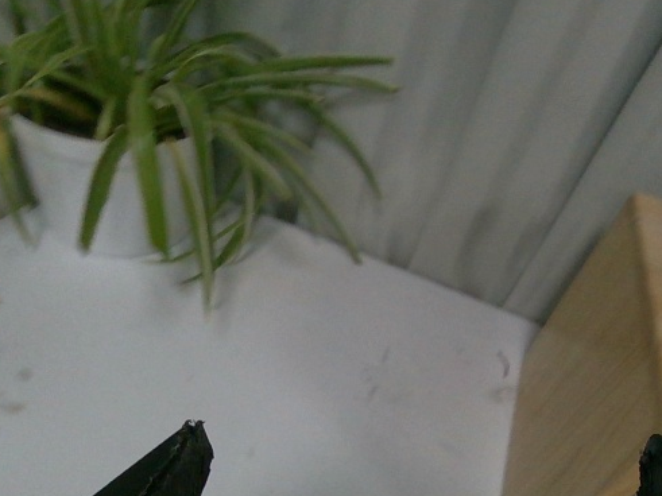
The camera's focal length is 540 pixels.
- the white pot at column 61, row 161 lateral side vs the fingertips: left
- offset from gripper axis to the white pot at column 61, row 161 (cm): left 25.8, then down 3.8
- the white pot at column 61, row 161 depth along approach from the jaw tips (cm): 36.2
